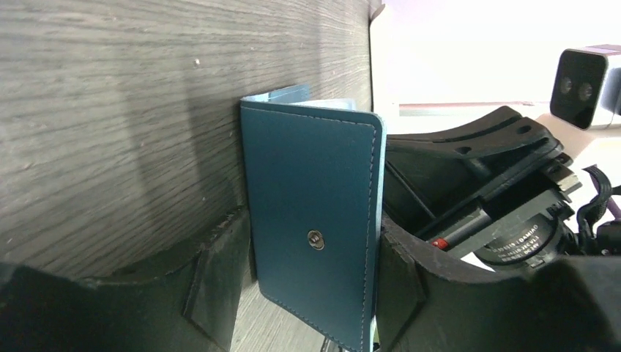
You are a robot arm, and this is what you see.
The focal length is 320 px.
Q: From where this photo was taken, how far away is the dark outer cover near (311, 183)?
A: Looks like 127mm.
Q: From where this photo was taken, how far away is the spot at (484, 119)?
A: Looks like 203mm.
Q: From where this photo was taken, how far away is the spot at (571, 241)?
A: Looks like 199mm.
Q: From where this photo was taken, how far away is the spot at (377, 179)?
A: Looks like 108mm.
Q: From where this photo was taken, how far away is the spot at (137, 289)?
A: Looks like 53mm.
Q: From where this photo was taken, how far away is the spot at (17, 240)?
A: Looks like 68mm.
